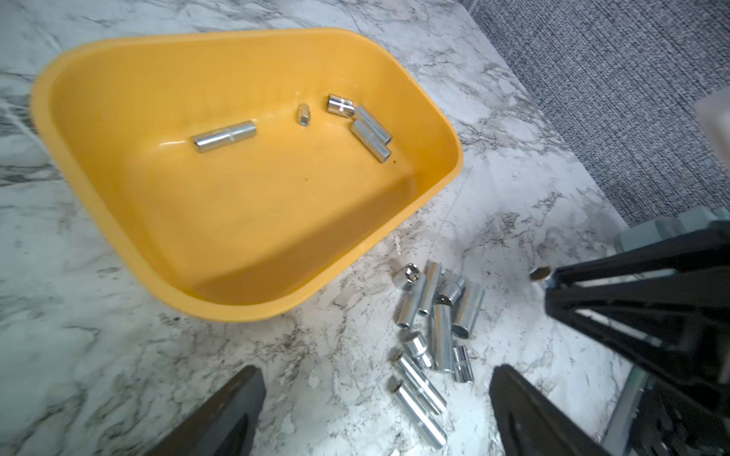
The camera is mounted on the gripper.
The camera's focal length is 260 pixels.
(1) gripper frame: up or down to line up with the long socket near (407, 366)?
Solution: Down
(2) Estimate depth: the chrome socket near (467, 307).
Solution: Around 21.9cm
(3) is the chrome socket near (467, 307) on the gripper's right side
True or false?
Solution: True
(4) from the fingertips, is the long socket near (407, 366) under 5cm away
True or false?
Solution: False
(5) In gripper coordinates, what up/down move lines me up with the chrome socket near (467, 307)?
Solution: Down by 6.6cm
